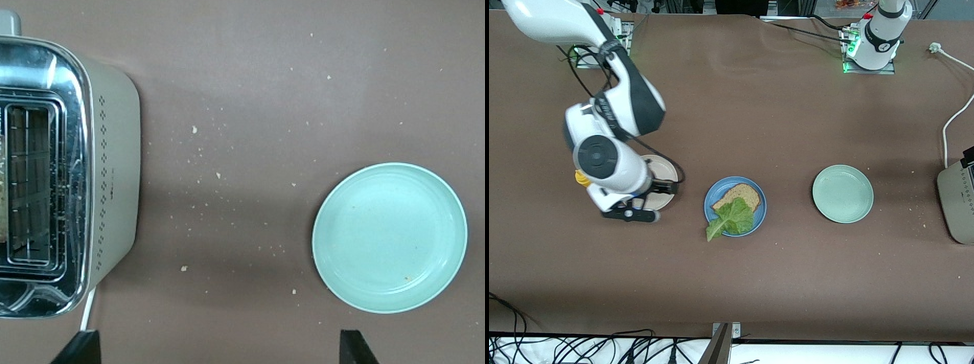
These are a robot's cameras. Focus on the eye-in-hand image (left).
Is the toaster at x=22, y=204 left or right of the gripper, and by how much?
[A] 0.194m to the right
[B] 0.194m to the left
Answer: [B] 0.194m to the left
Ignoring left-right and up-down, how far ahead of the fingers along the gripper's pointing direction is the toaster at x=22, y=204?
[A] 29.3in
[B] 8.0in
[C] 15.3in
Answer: [B] 8.0in
